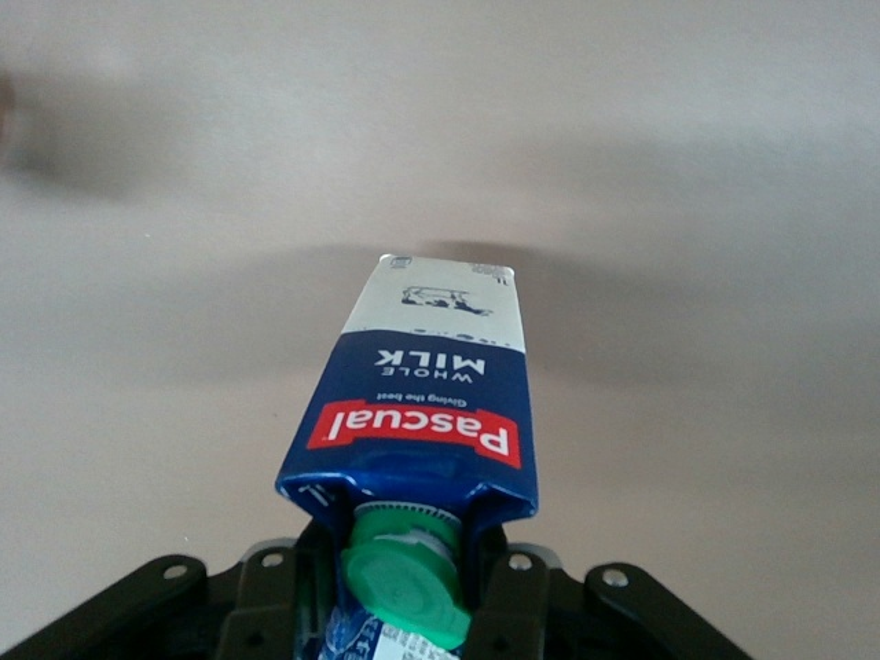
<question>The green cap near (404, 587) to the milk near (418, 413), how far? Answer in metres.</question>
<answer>0.04 metres</answer>
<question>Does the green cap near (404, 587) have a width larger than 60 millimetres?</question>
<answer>nope</answer>
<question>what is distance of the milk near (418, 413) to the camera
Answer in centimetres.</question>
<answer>14 centimetres</answer>
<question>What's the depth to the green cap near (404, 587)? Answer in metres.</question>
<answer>0.12 metres</answer>
